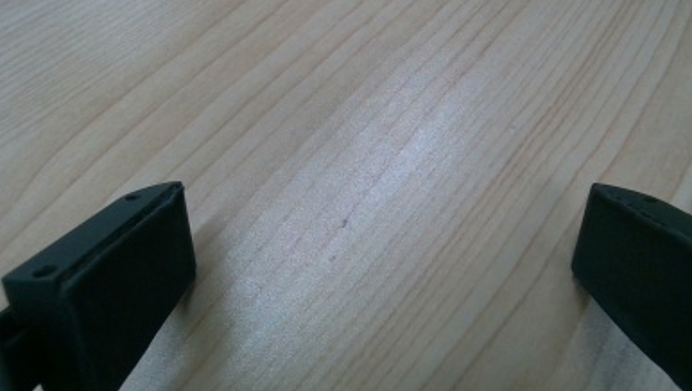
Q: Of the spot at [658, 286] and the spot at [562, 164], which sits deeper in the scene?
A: the spot at [562, 164]
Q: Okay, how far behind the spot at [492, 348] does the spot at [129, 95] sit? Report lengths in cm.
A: about 3.0 centimetres
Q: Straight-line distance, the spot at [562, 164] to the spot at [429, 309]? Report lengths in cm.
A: about 5.7 centimetres
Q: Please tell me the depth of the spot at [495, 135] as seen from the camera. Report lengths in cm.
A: about 11.1 centimetres
